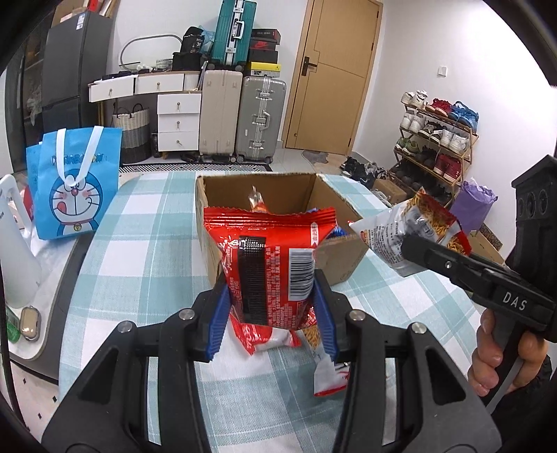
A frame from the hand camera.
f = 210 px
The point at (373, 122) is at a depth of 94.0 inches.
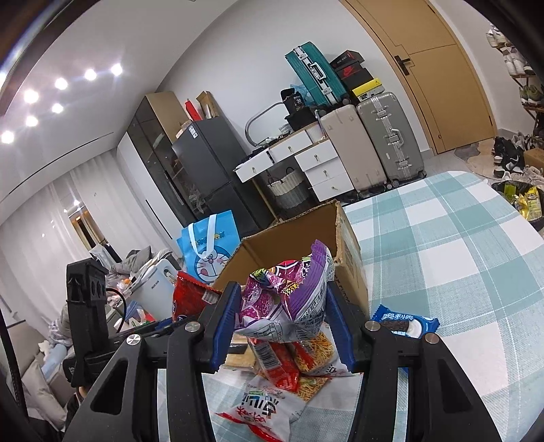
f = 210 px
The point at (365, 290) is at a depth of 9.7 inches.
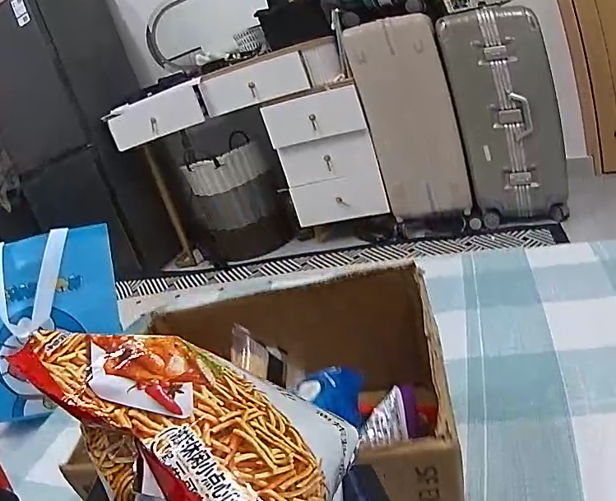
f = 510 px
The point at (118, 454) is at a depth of 3.6 inches.
